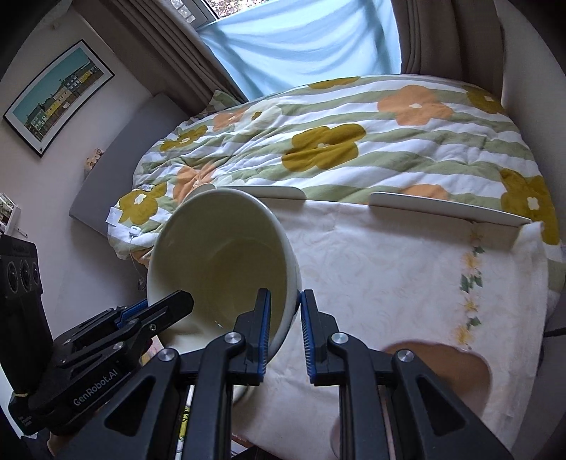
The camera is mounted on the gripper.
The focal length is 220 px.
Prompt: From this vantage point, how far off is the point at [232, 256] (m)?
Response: 0.163 meters

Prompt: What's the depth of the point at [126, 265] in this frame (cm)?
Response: 114.5 centimeters

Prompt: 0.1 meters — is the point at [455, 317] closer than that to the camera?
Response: no

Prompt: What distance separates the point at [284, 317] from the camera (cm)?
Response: 9.4 centimeters

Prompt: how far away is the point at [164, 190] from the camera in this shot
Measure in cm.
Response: 87.6 centimeters

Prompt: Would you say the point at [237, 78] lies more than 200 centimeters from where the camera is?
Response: no

